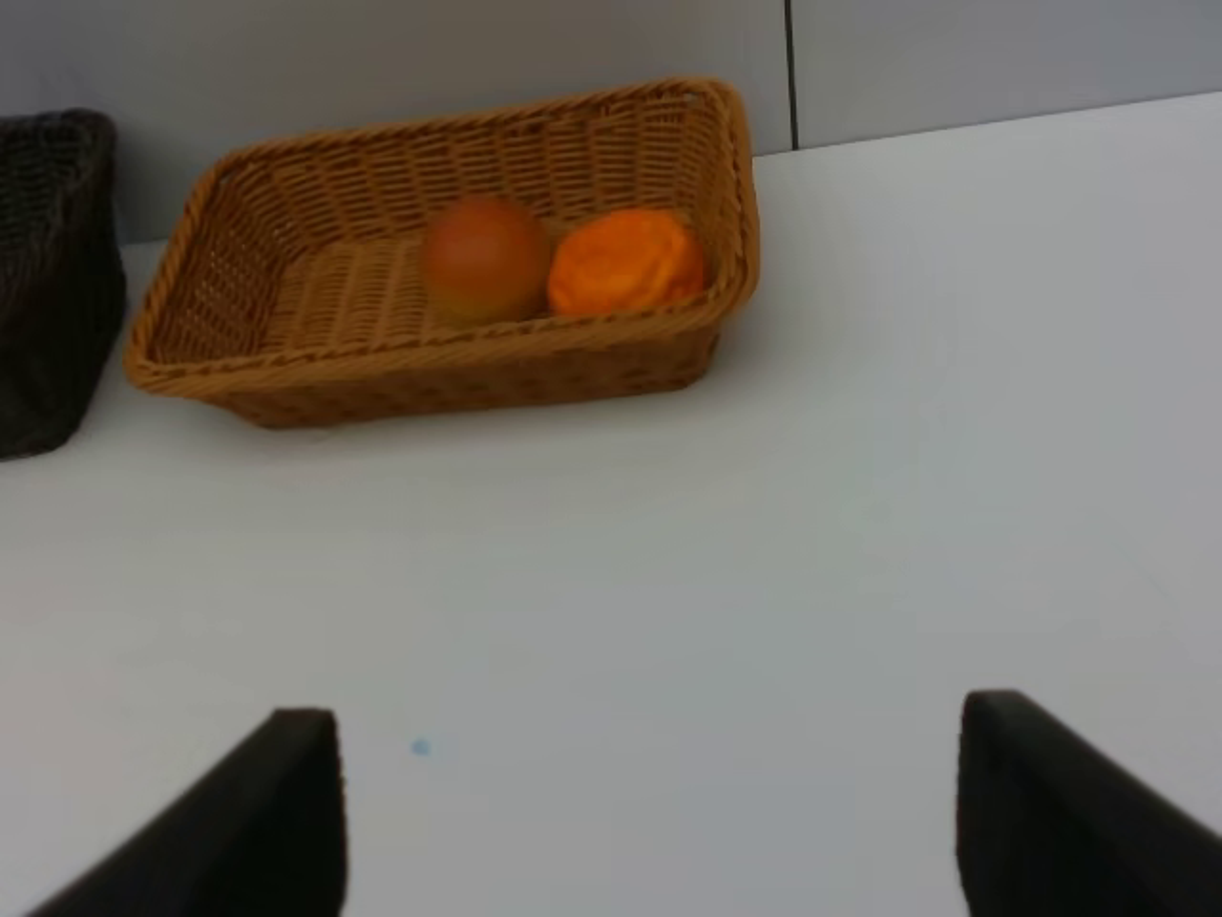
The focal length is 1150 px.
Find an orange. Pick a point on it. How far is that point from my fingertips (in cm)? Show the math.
Where the fingertips would meet: at (656, 763), depth ≈ 12.0 cm
Orange: at (629, 260), depth ≈ 51.5 cm
Ahead = object depth − fingertip depth = 51.5 − 12.0 = 39.5 cm
Right of the fingertips ≈ 0.3 cm
Down from the fingertips ≈ -12.3 cm
Total distance = √(ahead² + right² + down²) = √(39.5² + 0.3² + (-12.3)²) = 41.4 cm
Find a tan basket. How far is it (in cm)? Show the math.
Location: (442, 373)
Edges: (142, 310), (758, 222)
Apparent size = √((758 − 142)² + (310 − 222)²) = 622 px
Actual size ≈ 28.7 cm
Distance from the camera = focal length × actual size ÷ apparent size = 1150 × 28.7 ÷ 622 = 53.1 cm
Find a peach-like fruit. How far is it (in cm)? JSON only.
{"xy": [482, 258], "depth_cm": 55.2}
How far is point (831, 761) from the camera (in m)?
0.406
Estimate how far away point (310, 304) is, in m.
0.628
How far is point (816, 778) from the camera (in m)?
0.403
